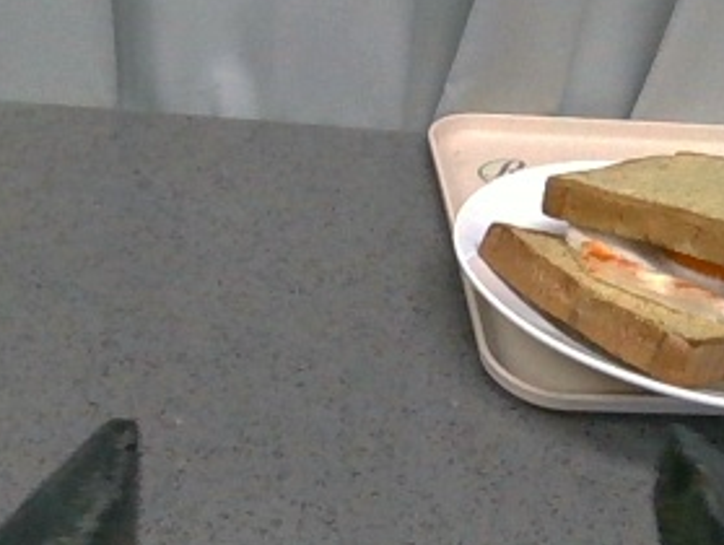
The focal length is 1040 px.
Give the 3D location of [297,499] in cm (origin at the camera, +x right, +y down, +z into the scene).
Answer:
(-2.5, 8.7, 39.8)

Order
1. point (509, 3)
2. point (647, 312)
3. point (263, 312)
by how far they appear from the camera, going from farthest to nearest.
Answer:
point (509, 3), point (263, 312), point (647, 312)

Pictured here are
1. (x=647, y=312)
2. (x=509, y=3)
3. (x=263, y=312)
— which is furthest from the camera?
(x=509, y=3)

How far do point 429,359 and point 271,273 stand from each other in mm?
98

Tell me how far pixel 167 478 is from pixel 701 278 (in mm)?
241

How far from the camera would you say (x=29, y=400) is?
0.432 metres

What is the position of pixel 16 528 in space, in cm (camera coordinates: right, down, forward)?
(-2.7, 2.0, 7.9)

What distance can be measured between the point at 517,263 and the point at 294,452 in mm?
133

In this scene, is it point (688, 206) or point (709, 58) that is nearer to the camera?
point (688, 206)

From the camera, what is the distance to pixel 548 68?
650 millimetres

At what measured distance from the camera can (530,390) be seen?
17.53 inches

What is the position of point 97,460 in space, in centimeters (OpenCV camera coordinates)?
(-2.3, 1.6, 8.9)

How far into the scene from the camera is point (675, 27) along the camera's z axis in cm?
63.2

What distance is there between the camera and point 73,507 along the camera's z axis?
82mm

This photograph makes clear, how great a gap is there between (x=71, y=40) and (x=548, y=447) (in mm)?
396

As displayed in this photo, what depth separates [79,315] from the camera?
0.485 m

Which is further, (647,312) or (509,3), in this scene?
(509,3)

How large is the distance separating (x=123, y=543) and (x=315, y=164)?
546mm

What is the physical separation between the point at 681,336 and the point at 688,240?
0.054 m

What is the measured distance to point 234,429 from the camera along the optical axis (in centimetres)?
42.9

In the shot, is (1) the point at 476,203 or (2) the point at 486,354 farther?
(1) the point at 476,203

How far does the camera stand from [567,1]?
0.621 m

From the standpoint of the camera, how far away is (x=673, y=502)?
0.314ft
